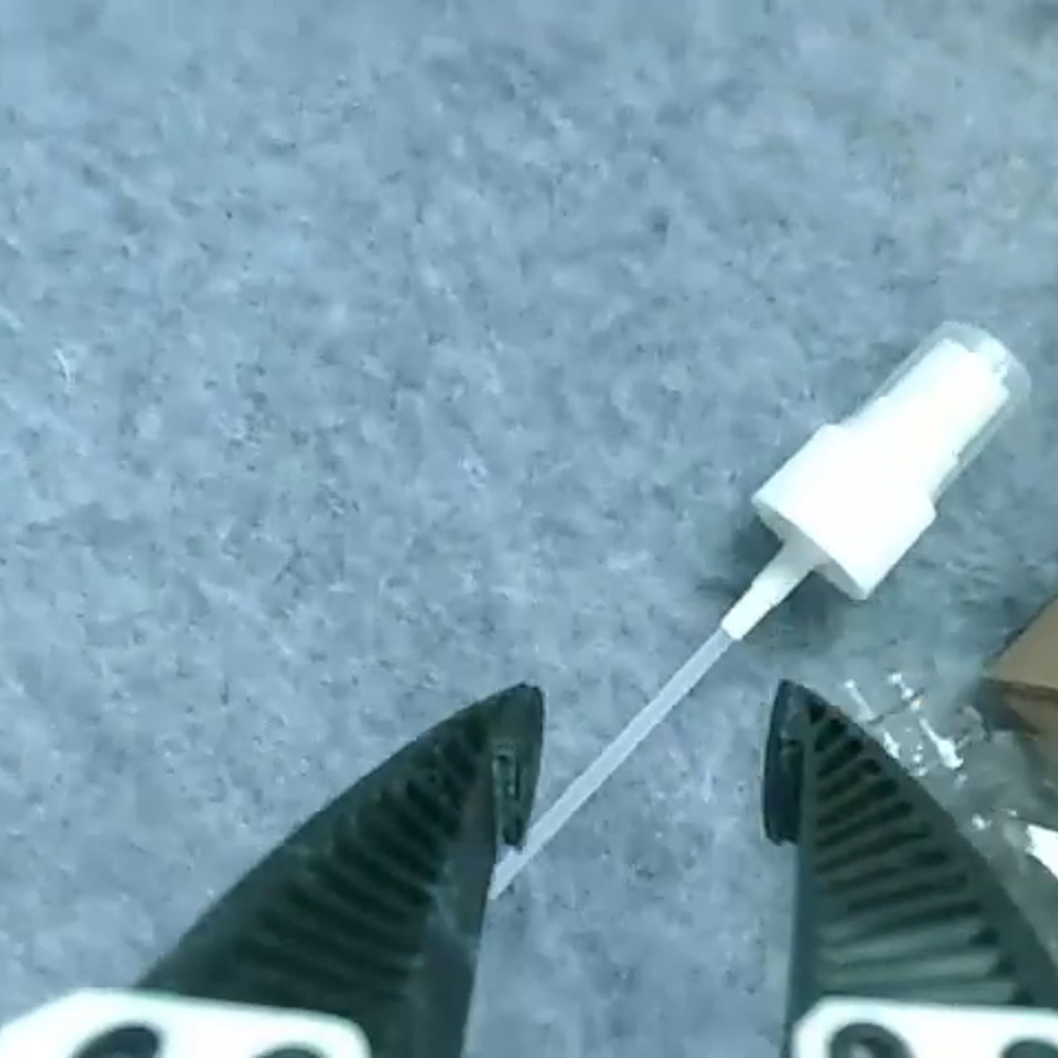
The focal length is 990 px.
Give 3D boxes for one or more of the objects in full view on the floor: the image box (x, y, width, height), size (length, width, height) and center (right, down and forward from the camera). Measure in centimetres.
1. white spray pump: [492, 322, 537, 575], [11.1, 2.1, 2.0], [3.3, 1.2, 14.8] cm

